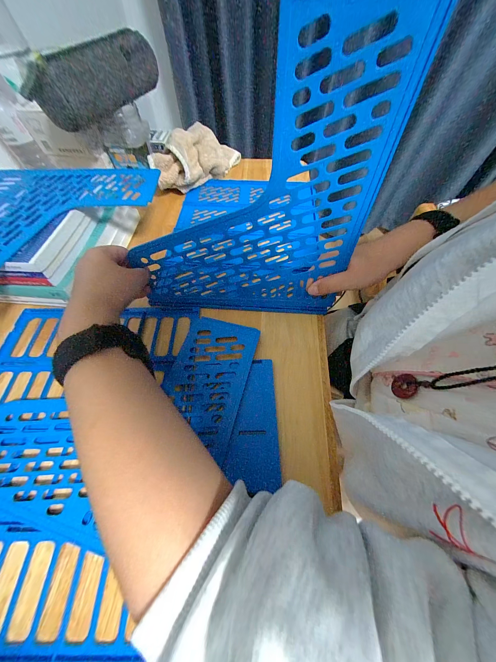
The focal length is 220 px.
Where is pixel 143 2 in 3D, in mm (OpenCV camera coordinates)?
(-395, -1245, 841)

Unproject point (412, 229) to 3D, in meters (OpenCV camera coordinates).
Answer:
(0.191, -0.118, 0.258)

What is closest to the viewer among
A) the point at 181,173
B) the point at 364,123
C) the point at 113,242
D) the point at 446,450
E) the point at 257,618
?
the point at 257,618

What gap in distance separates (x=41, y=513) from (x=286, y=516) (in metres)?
0.24

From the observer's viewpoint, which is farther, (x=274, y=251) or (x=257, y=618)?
(x=274, y=251)

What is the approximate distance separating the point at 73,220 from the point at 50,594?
0.39 metres

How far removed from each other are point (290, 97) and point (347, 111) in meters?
0.04

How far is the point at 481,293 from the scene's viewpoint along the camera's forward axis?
4.93 inches

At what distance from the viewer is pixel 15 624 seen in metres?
0.18

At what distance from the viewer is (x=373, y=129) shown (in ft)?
0.53

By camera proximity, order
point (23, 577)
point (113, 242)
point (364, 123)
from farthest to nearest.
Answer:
point (113, 242) > point (23, 577) > point (364, 123)

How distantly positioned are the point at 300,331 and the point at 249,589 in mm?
253

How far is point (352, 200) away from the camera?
0.660 feet

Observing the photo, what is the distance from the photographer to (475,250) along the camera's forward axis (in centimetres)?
15.2

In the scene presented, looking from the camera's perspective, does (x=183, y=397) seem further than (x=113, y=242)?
No

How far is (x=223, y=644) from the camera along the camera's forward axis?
0.08m

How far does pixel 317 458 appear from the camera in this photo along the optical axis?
0.23 m

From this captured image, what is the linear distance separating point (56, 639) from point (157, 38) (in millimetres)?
1731

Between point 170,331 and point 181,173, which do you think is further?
point 181,173

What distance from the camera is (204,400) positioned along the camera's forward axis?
0.837ft

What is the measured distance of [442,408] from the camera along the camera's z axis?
0.15m

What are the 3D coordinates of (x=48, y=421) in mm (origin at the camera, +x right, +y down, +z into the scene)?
(-218, 99, 243)

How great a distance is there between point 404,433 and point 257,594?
100 mm
